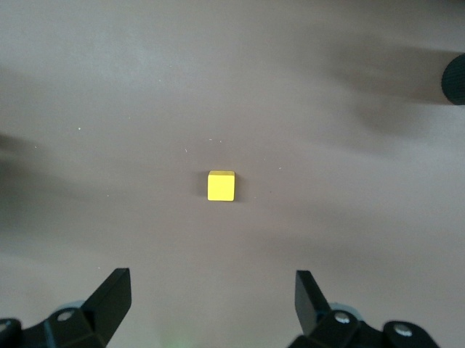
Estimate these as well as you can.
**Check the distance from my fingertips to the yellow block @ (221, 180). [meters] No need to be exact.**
0.37

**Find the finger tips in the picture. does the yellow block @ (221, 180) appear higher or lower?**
higher

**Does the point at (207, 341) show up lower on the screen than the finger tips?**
yes

